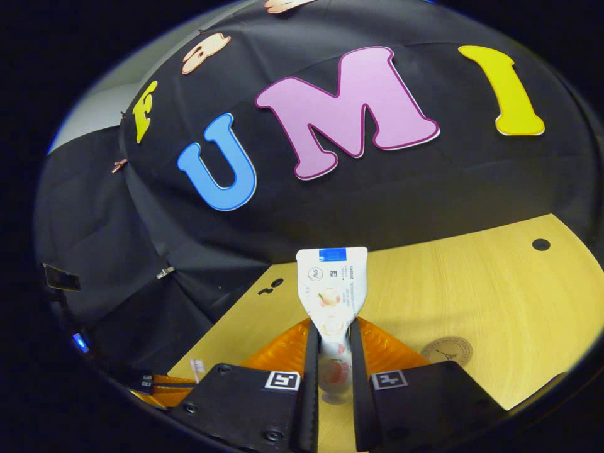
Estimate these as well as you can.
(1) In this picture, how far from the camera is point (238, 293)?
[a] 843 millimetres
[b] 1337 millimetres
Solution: a
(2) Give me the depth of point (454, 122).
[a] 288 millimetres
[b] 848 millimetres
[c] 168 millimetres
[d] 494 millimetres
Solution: a
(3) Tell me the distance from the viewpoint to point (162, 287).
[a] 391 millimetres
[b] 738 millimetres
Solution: b
